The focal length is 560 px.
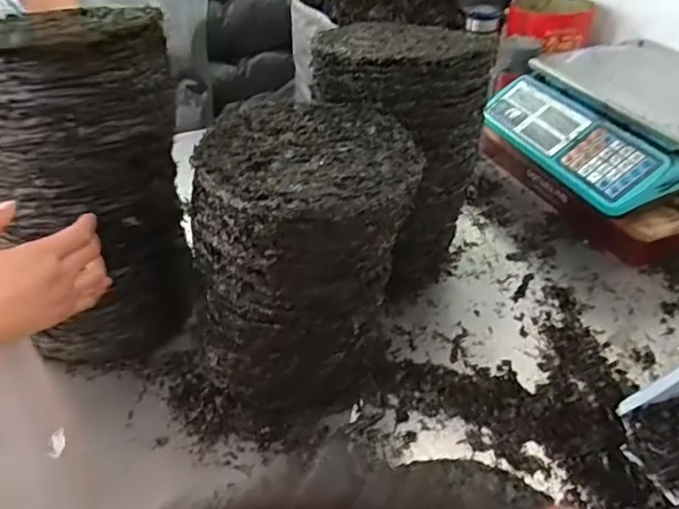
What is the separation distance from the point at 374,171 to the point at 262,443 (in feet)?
0.940

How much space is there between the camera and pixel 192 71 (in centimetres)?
144.6

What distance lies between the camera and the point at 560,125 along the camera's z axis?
79.2cm

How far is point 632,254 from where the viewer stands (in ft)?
2.412

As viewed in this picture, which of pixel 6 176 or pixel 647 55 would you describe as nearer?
pixel 6 176

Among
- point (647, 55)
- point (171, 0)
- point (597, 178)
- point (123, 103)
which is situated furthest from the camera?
point (171, 0)

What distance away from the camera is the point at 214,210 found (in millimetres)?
466

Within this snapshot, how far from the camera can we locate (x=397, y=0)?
1135 millimetres

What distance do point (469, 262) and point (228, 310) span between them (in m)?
0.364

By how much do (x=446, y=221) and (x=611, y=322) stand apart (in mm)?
226

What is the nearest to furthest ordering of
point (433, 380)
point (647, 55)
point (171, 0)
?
point (433, 380), point (647, 55), point (171, 0)

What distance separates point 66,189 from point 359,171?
0.281 m

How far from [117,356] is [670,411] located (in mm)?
576

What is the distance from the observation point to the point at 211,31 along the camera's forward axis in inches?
63.60

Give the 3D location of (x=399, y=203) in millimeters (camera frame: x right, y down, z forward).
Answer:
(50, -42, 463)

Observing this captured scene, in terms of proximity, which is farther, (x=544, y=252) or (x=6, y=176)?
(x=544, y=252)

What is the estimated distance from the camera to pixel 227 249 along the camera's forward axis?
0.478 m

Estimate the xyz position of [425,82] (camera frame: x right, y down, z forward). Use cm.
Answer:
(8.5, -17.1, 55.2)

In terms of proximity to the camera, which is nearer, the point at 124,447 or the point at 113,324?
the point at 124,447

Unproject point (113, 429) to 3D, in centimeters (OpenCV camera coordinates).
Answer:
(-23.0, 17.8, 56.8)

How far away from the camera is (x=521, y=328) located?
0.661 metres

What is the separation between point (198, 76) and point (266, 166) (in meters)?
1.107

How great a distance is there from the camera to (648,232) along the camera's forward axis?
27.67 inches
